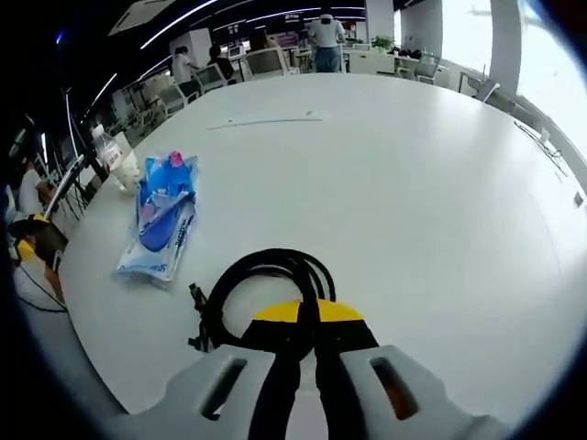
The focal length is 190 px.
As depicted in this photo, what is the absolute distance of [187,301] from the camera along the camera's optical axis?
0.15 meters

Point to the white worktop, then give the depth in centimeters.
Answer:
[413,184], 21.2 centimeters

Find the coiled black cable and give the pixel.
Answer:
(266, 284)

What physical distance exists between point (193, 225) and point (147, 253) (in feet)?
0.25

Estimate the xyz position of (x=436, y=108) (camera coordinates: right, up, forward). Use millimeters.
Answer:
(376, 299, 388)

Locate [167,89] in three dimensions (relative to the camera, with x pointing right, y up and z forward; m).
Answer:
(-2.114, 1.971, 2.010)

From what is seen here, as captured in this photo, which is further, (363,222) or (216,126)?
(216,126)

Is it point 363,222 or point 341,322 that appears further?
point 363,222

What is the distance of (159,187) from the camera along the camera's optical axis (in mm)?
227

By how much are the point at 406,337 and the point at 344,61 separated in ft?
10.12

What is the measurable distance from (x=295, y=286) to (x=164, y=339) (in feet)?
0.48

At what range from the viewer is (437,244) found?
15.8 centimetres

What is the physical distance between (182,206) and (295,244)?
0.17 metres

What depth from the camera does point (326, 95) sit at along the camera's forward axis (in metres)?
0.46

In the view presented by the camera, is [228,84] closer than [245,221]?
No

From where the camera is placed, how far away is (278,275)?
16.3cm

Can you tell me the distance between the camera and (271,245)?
183mm

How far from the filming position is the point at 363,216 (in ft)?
0.63

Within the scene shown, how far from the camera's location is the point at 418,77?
5.168ft
